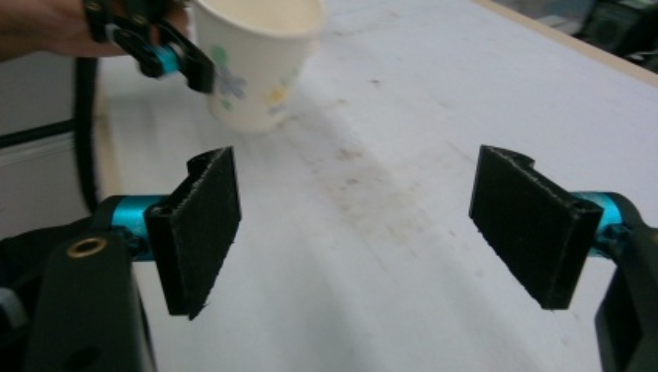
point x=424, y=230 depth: 9.3 in
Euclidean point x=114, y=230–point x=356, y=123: 10.1 in
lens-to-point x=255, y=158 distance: 11.2 in
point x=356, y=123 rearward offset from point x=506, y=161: 8.7 in
